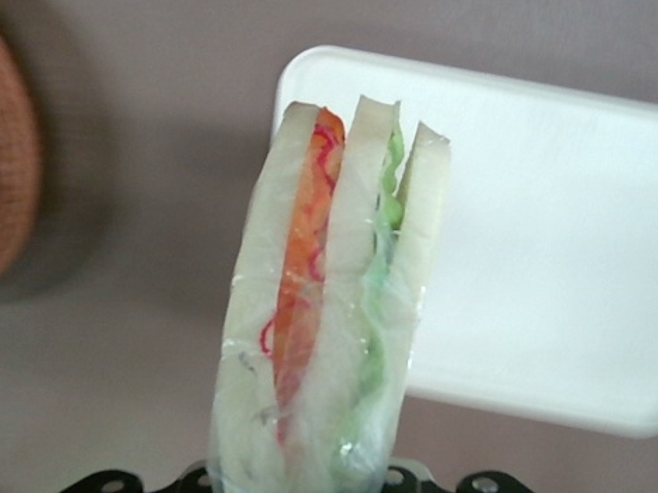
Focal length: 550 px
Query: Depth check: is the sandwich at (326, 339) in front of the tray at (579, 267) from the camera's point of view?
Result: Yes
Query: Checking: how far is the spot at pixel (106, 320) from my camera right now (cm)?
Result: 49.0 centimeters
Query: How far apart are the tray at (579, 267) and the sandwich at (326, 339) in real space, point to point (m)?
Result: 0.369 meters
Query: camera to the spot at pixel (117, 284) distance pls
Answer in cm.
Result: 47.6 centimeters
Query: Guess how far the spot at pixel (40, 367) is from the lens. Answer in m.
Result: 0.516 meters
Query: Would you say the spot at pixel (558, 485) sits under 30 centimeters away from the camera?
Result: No
